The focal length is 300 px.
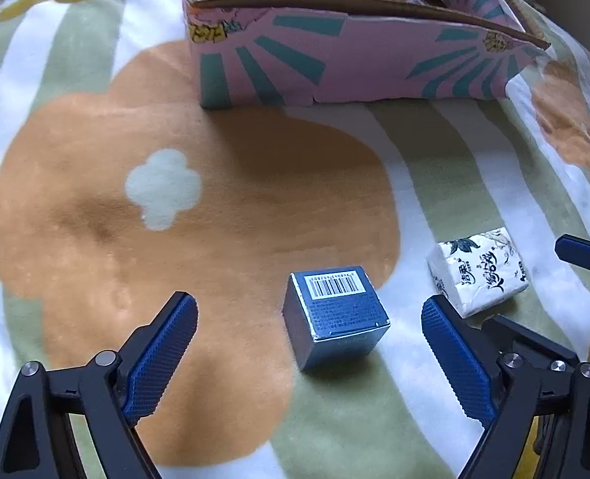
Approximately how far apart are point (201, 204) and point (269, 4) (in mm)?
122

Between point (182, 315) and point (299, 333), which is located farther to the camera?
point (299, 333)

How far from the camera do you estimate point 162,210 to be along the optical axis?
17.0 cm

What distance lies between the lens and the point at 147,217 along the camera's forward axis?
0.548 ft

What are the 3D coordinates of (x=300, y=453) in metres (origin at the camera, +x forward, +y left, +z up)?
(0.127, -0.001, -0.109)

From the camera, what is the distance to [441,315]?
0.10 metres

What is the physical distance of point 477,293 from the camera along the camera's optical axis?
6.12 inches

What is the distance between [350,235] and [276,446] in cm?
12.7

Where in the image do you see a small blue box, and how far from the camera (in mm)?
(334,317), 126 mm

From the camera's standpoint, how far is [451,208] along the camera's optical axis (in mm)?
201

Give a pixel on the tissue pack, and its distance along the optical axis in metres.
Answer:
[478,270], 0.161 metres

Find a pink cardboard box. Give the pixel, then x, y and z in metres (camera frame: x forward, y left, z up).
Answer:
(359, 60), at (0.175, -0.042, 0.118)

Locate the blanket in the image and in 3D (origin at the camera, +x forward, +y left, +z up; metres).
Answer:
(162, 233), at (0.165, 0.076, 0.003)

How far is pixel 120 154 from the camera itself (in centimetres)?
17.8

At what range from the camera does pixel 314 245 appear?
17.7 centimetres

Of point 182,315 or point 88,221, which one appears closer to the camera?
point 182,315

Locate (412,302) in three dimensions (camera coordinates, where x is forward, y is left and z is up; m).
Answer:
(0.170, -0.069, -0.038)

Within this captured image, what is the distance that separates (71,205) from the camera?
0.16 metres

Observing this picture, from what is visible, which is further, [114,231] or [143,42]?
[143,42]

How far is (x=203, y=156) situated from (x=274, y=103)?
69 mm

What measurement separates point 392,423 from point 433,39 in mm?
240
